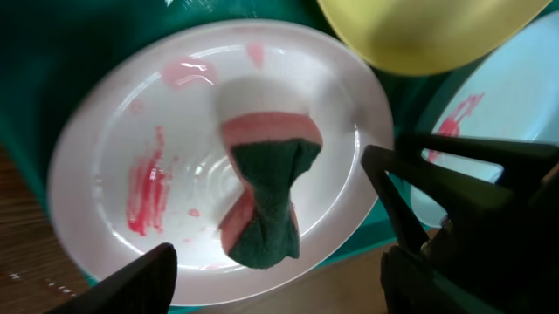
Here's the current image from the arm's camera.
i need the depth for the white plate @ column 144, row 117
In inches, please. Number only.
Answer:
5.3
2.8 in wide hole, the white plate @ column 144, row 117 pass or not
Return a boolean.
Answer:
false
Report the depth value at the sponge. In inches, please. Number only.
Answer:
5.5
